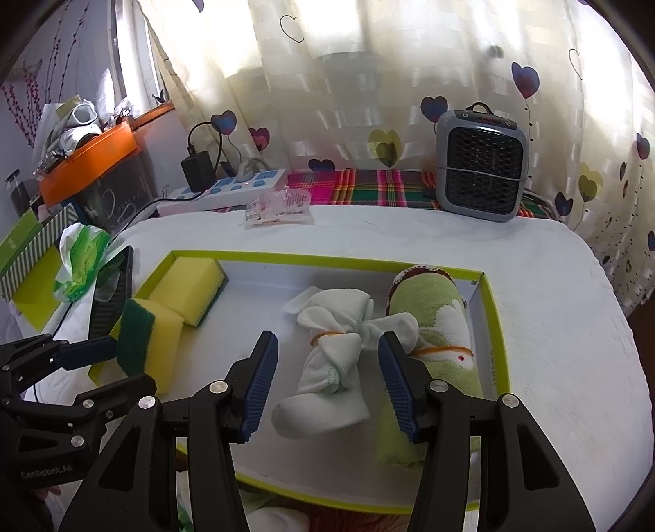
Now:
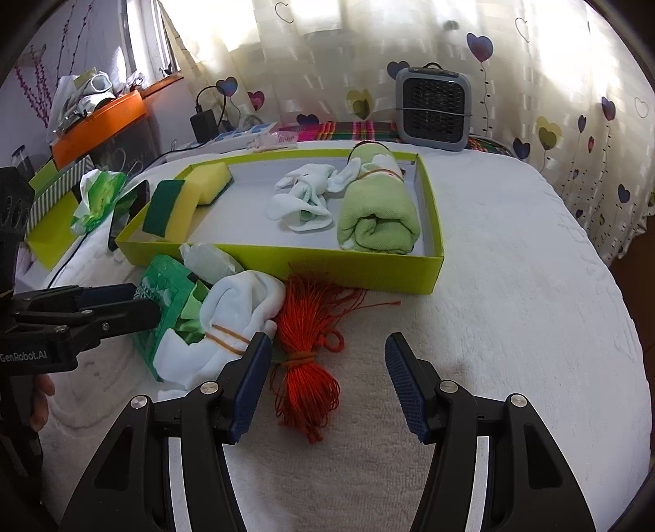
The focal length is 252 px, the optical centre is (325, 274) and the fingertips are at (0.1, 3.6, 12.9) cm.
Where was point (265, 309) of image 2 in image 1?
out of view
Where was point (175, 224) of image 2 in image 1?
[154, 362]
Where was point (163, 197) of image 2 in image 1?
[133, 332]
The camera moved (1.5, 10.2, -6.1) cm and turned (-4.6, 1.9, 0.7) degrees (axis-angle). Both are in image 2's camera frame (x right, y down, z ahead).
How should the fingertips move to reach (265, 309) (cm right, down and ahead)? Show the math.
In image 1: out of view, so can't triangulate
Estimated depth ≈ 12.6 cm
Right of the camera = (x - centre x) × depth / focal length = (265 - 325) × 12.6 / 252 = -3.0 cm
Down from the camera = (y - centre y) × depth / focal length = (309 - 274) × 12.6 / 252 = 1.8 cm
Offset = (right, down, depth) - fingertips = (-3.0, 1.8, 12.6) - (0.1, 3.6, 12.9) = (-3.1, -1.8, -0.3) cm
Between the fingers? no
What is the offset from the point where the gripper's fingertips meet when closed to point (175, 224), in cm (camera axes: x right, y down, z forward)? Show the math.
In image 1: (154, 362)
Lens distortion: too large to triangulate
Estimated depth ≈ 19.2 cm
Right of the camera ≈ -13.4 cm
Down from the camera ≈ -4.4 cm
Offset = (right, down, depth) - fingertips = (-13.4, -4.4, 19.2) - (0.1, 3.6, 12.9) = (-13.5, -8.0, 6.3) cm
Between the fingers? no
